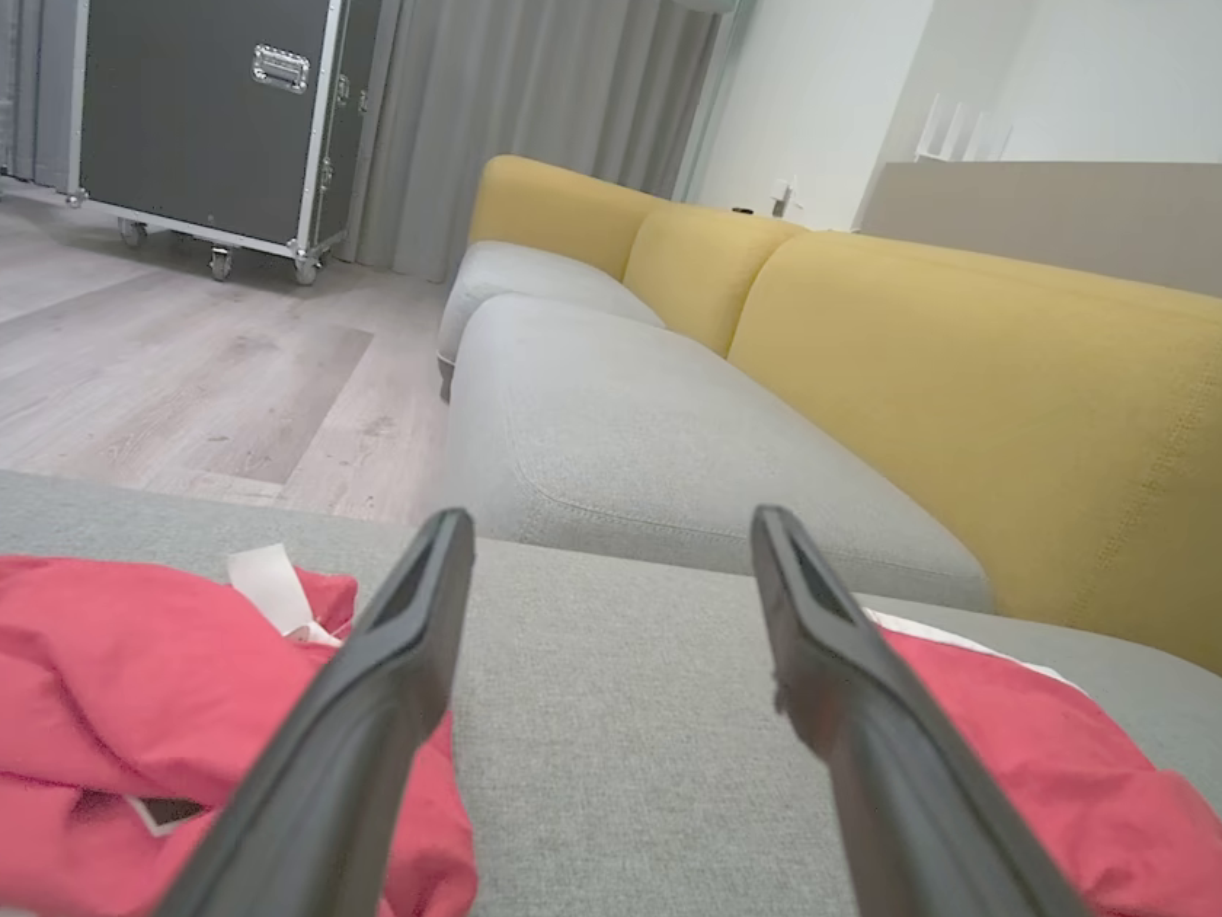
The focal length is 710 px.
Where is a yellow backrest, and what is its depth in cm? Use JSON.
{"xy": [1120, 425], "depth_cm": 72.6}
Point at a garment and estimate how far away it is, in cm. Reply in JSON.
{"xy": [21, 692], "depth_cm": 16.9}
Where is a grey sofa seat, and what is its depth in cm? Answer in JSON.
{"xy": [623, 447], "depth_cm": 73.2}
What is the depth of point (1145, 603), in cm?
73.7
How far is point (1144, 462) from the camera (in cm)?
70.6
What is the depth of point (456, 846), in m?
0.176
